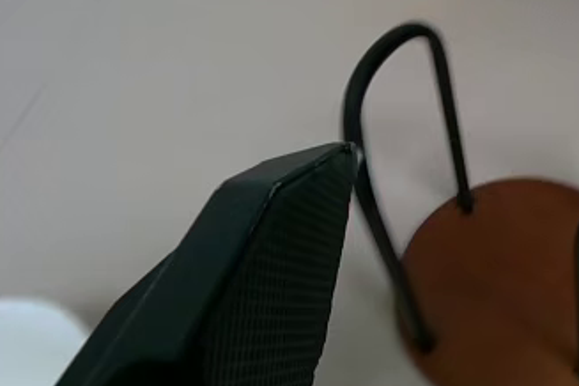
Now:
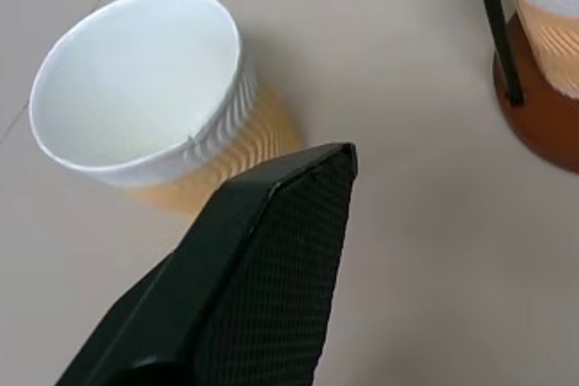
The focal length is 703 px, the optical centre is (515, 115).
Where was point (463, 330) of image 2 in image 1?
out of view
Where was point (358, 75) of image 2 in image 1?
hidden
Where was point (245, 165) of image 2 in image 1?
out of view
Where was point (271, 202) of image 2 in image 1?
on the gripper
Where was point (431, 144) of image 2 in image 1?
out of view
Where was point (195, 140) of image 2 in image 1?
out of view
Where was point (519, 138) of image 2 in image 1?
out of view
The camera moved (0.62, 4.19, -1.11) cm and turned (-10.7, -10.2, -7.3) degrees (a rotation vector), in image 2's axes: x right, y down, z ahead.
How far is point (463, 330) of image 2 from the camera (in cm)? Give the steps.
Same point in image 1: out of view, so can't triangulate
Estimated depth ~ 26.4 cm
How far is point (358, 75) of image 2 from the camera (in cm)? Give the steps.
Same point in image 1: hidden, so can't triangulate
Estimated depth ~ 32.9 cm
